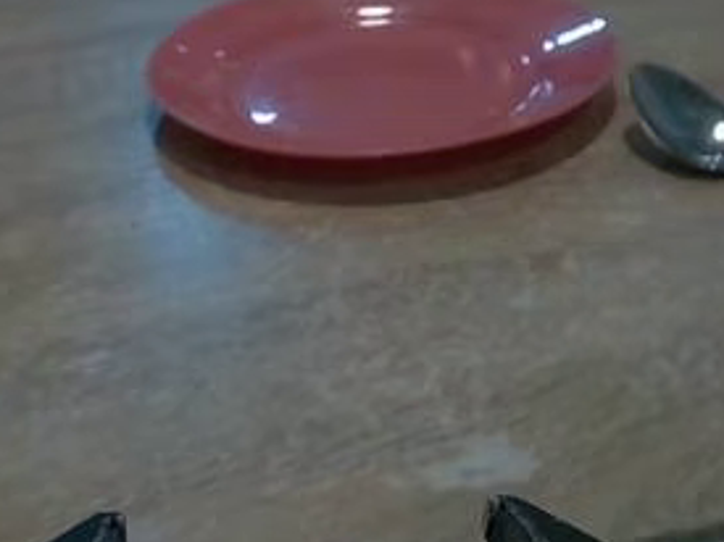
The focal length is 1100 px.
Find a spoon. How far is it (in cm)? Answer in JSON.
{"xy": [691, 122], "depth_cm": 40.9}
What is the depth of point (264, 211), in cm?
41.0
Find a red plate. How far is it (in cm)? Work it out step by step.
Location: (409, 61)
Endpoints: (151, 81), (613, 52)
Size in the image = sqrt((613 - 151)^2 + (81 - 52)^2) = 463 px
Real size ≈ 19.7 cm
Distance from the camera = focal length * real size / size in the image = 1100 * 19.7 / 463 = 46.8 cm
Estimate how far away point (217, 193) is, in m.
0.427
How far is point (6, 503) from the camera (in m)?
0.293
